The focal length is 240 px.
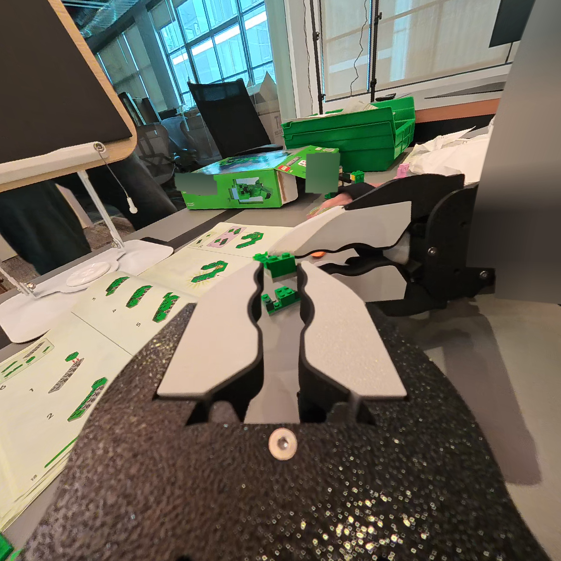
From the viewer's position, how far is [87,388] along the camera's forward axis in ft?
0.675

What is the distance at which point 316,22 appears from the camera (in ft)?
11.008

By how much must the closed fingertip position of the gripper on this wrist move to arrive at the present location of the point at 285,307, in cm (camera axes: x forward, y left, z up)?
(10.3, -0.5, -3.7)

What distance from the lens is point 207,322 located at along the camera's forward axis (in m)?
0.086

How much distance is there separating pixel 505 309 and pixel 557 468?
0.387 feet

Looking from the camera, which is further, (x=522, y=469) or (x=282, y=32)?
(x=282, y=32)

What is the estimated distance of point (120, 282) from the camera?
0.292m

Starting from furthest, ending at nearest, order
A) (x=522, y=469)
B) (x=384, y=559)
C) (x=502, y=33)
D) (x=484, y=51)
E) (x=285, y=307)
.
(x=484, y=51), (x=502, y=33), (x=285, y=307), (x=522, y=469), (x=384, y=559)

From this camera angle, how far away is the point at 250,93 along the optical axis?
3.787 metres

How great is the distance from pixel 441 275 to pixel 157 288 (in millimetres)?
276

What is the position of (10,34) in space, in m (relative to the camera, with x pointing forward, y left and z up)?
(0.273, 0.313, 0.285)

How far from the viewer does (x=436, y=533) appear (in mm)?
39

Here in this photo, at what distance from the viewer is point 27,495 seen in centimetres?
14.8

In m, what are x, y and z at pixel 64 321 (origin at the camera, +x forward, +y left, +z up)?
(0.280, 0.257, -0.049)

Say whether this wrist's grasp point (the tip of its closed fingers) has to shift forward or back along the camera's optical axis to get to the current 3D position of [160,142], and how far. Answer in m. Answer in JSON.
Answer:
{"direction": "forward", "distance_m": 3.055}

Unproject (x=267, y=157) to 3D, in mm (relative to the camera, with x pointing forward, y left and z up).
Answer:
(563, 32, 295)

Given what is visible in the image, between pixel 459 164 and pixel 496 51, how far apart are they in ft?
13.100

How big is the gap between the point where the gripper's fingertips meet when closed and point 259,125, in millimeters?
1605

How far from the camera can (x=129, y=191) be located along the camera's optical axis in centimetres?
135.1

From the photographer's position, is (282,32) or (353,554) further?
(282,32)

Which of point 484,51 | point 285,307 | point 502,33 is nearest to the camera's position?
point 285,307

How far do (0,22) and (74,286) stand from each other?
0.313 metres

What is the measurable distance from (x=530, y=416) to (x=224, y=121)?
1.475m

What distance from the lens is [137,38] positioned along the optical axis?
4.545 metres

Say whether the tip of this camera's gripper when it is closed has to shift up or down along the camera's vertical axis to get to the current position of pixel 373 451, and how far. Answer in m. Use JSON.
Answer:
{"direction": "down", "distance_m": 0.044}

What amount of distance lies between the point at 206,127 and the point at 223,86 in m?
2.706

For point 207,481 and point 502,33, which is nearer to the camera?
point 207,481
